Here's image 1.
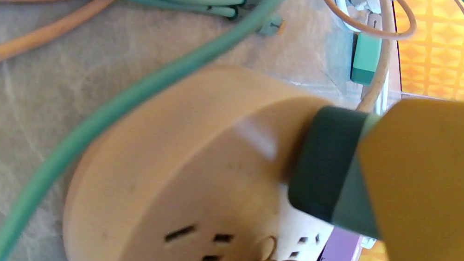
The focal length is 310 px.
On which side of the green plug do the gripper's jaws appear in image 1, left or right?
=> Left
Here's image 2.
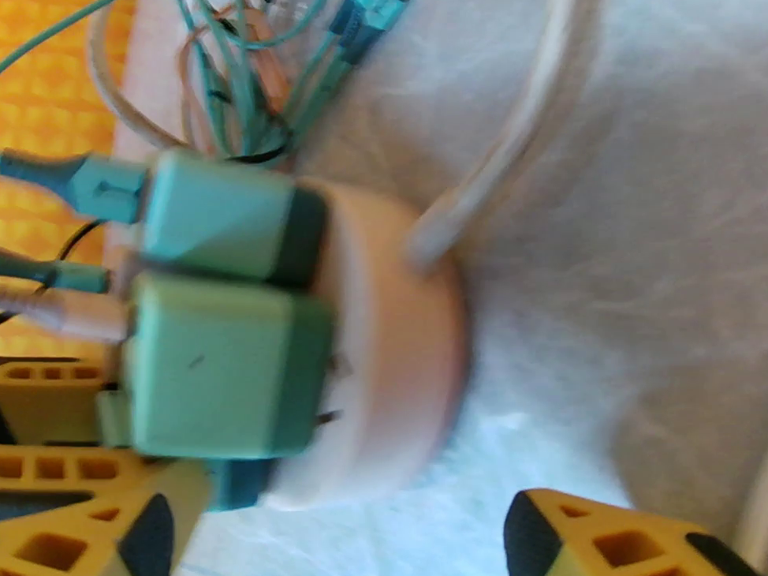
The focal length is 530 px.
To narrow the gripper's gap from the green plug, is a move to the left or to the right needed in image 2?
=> Left
